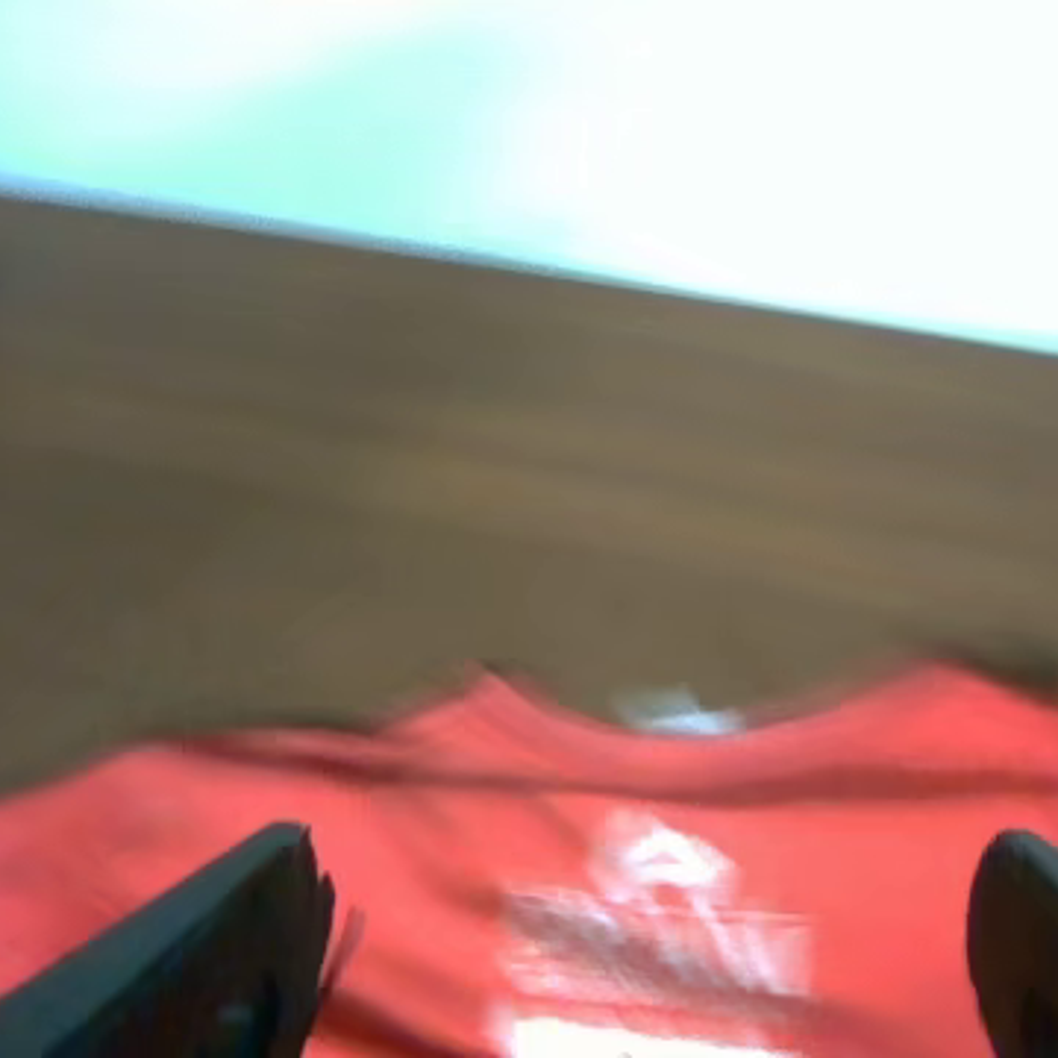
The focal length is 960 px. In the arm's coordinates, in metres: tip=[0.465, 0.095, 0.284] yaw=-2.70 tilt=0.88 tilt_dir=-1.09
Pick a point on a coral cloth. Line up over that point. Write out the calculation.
Coral cloth: pixel (630, 894)
Going straight down, the gripper lands at: (680, 956)
Gap right in the image ≈ -0.019 m
Gap up in the image ≈ 0.021 m
Image right, in the arm's axes = (cos(yaw), sin(yaw)) = (cos(-2.70), sin(-2.70)) = (-0.904, -0.427)
Image up, in the arm's axes = (-sin(yaw), cos(yaw)) = (0.427, -0.904)
Move = gap right × image right + gap up × image up = -0.019 × (-0.904, -0.427) + 0.021 × (0.427, -0.904) = (0.026, -0.011) m
Target = tip + move = (0.465, 0.095) + (0.026, -0.011) = (0.491, 0.084) m
Length of the move = √(0.026² + (-0.011)²) = 0.028 m
Lined up already (within 0.02 m)? 0.028 ≥ 0.02, so no
